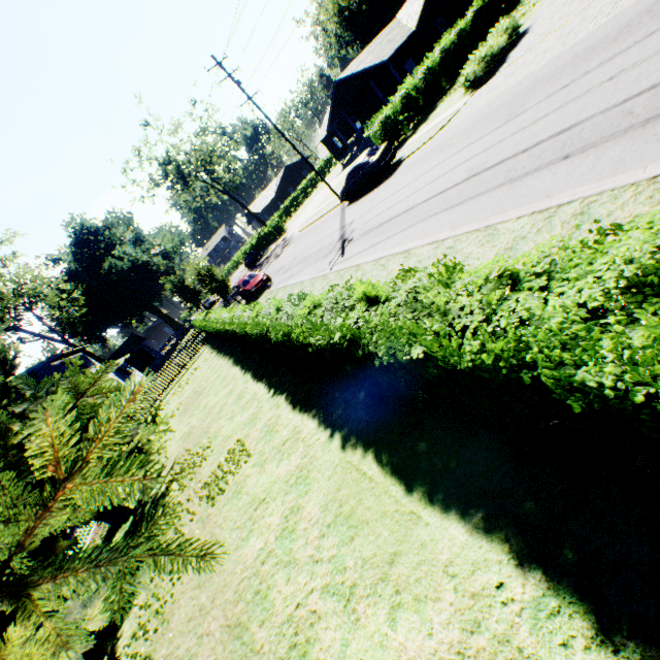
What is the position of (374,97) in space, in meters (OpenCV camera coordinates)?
(4.87, -25.24, 35.81)

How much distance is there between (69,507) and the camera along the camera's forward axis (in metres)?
2.14

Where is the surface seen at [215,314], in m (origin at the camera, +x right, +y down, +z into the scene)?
(-7.09, -0.99, 20.34)

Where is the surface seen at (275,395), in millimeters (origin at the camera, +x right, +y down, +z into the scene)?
(-1575, 1905, 9602)

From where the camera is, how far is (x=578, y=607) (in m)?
2.49

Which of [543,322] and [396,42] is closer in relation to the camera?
[543,322]

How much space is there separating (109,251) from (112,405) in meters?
75.2

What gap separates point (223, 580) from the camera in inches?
229

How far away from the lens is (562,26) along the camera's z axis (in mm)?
12852

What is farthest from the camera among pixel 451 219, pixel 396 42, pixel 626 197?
pixel 396 42

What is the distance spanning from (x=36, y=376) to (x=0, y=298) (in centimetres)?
2383

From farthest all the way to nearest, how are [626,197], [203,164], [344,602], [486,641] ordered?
[203,164] > [626,197] > [344,602] > [486,641]

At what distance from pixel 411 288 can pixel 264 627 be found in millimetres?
4948

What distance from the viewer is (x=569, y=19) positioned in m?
12.8

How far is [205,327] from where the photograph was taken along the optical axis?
2348cm

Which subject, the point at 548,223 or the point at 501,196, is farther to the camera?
the point at 501,196

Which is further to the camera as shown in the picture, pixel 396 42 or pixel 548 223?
pixel 396 42

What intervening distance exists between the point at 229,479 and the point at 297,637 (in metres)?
4.62

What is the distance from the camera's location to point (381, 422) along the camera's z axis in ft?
18.0

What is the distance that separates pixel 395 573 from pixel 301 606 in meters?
1.53

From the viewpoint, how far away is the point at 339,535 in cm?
458

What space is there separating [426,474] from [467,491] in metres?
0.61

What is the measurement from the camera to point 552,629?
8.26ft
